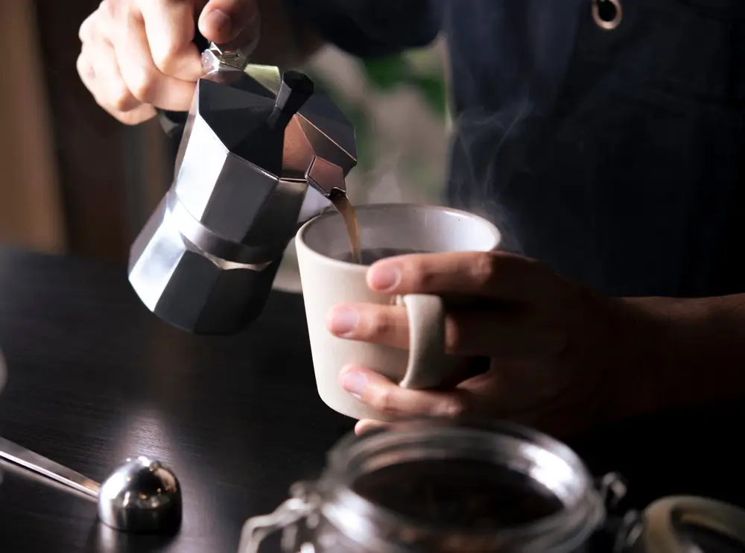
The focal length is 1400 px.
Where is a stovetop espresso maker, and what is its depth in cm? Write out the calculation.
Position in the image: (238, 192)
Endpoints: (176, 324), (296, 71)
Size in pixels = √((296 - 176)² + (324 - 71)²) = 280 px
Actual size ≈ 13.0 cm
Distance = focal length · actual size / size in pixels = 1400 · 13.0 / 280 = 65.0 cm
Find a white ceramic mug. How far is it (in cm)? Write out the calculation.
Position in the image: (353, 287)
Endpoints: (338, 411), (414, 205)
Size in pixels = √((414 - 338)² + (411 - 205)²) = 220 px
Actual size ≈ 9.6 cm
Distance = focal length · actual size / size in pixels = 1400 · 9.6 / 220 = 61.1 cm
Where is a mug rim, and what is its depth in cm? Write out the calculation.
Position in the image: (386, 206)
Endpoints: (295, 238), (493, 223)
Size in pixels = √((493 - 295)² + (238 - 223)²) = 199 px
Actual size ≈ 8.8 cm
Distance = focal length · actual size / size in pixels = 1400 · 8.8 / 199 = 61.9 cm
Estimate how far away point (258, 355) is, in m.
0.751
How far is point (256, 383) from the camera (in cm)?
71.4
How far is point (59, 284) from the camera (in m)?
0.854
